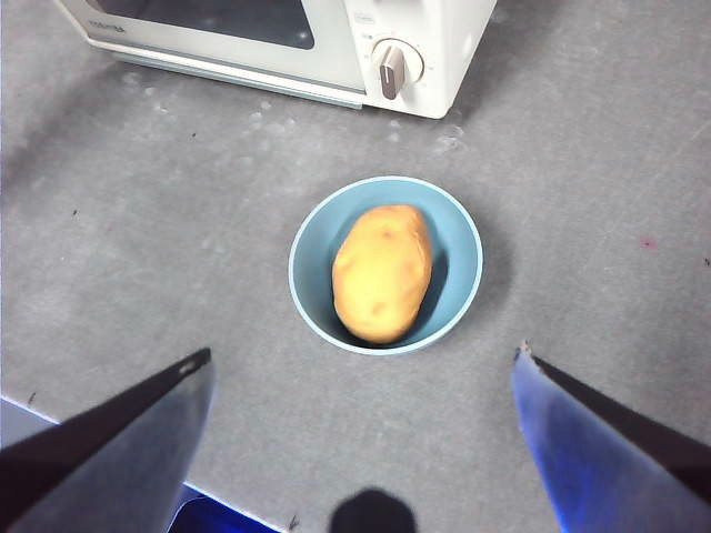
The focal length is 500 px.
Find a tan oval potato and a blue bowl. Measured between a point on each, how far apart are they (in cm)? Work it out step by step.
Tan oval potato: at (381, 272), depth ≈ 30.3 cm
Blue bowl: at (458, 255), depth ≈ 33.2 cm
Offset in the image plane ≈ 5.3 cm
Depth offset = 33.2 − 30.3 = 2.9 cm
Total distance = √(offset in the image plane² + depth offset²) = √(5.3² + 2.9²) = 6.0 cm
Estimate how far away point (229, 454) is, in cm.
33.1
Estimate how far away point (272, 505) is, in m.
0.31
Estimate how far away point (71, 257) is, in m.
0.42
